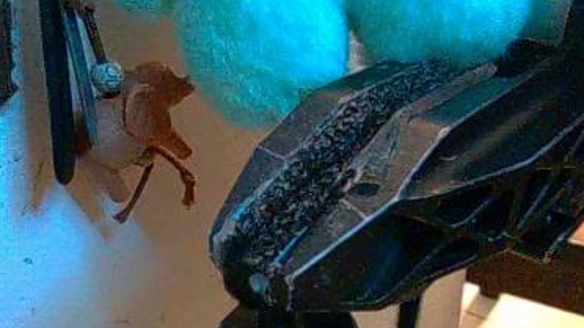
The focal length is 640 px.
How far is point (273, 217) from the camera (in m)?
0.086
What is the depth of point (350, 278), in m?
0.086
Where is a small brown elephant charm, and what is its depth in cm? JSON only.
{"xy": [138, 134], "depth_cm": 13.9}
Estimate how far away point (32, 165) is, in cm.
13.2
